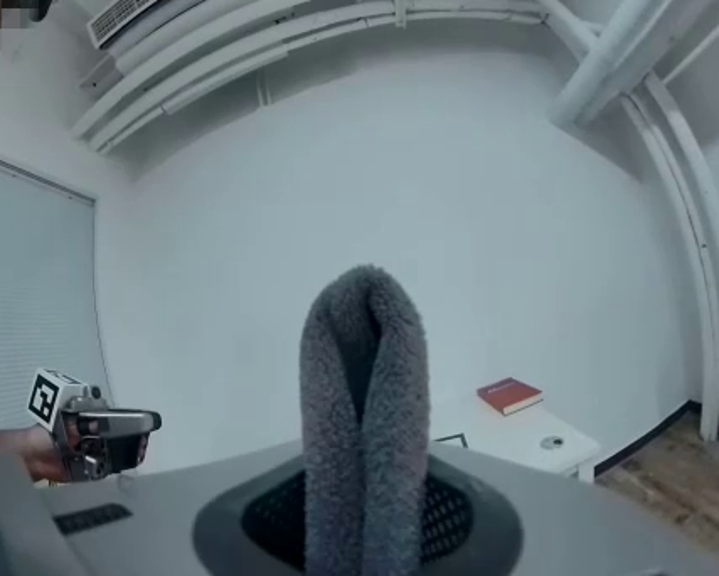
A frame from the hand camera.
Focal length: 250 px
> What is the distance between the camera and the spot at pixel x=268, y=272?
1.20 m
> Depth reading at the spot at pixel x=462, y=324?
1.08 m
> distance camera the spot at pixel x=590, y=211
1.06 m
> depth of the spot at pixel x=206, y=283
1.24 m
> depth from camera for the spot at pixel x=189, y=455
1.12 m
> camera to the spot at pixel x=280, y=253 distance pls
1.21 m
